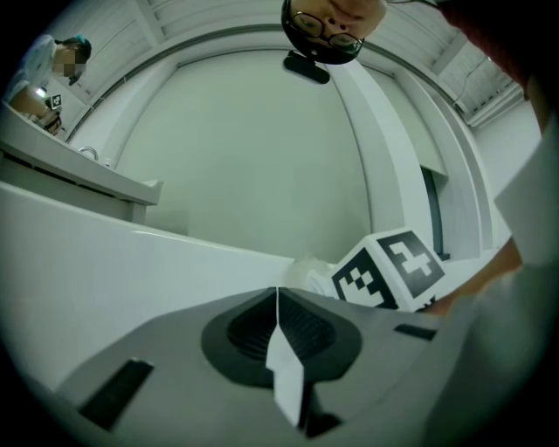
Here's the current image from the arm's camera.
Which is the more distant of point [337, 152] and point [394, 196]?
Point [337, 152]
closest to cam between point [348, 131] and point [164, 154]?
Point [164, 154]
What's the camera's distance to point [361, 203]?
524 millimeters
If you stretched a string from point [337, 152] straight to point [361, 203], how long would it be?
263 millimeters
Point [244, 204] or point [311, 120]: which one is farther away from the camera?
Point [311, 120]
